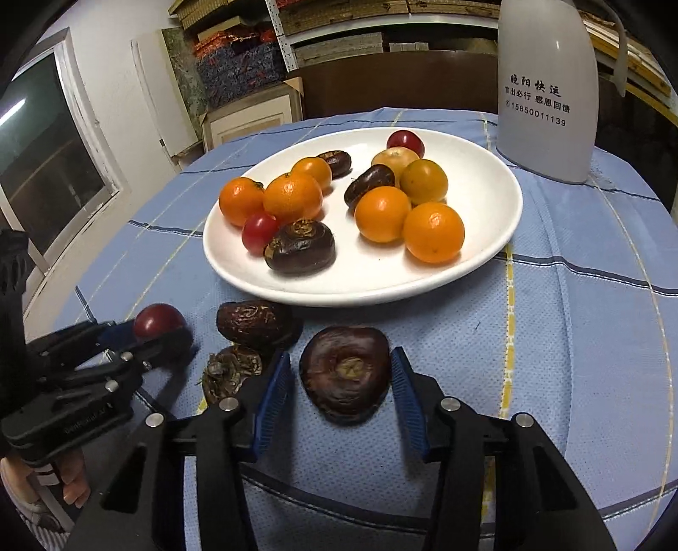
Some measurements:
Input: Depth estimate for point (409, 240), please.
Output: Around 13.9 centimeters
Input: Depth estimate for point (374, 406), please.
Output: Around 11.3 centimeters
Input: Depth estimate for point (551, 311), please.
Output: Around 11.9 centimeters
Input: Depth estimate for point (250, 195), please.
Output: Around 19.0 centimeters
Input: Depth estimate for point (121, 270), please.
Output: Around 26.8 centimeters
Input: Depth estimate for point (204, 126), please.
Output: Around 108.8 centimeters
